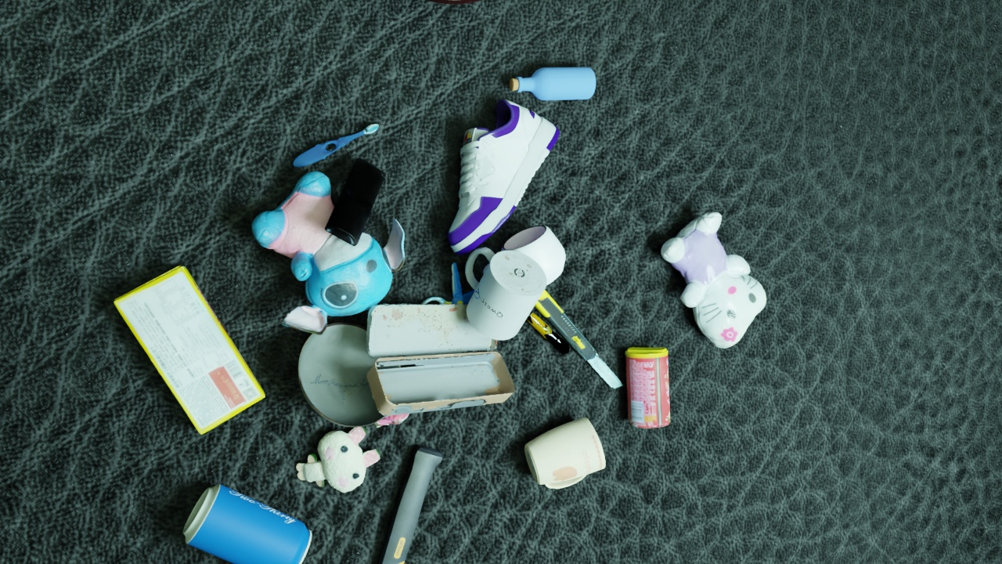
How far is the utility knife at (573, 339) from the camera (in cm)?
113.1
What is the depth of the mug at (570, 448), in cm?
110.0
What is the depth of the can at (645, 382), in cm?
115.1
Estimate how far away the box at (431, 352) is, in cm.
100.3
